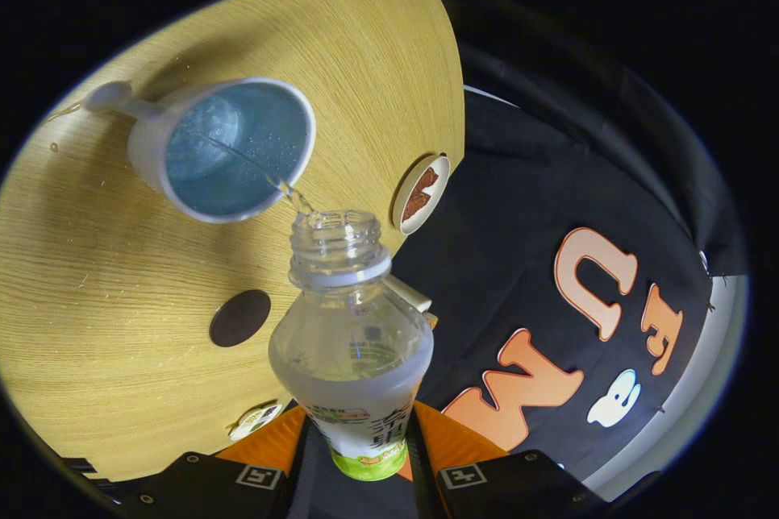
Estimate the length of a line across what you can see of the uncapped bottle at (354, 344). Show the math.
Physical size ≈ 5.6 cm
Opposite edges: (275, 328), (430, 360)
Size in pixels = √((430 - 275)² + (360 - 328)²) = 158 px
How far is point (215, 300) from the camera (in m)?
0.30
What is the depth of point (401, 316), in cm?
8.9
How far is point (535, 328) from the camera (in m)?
0.57
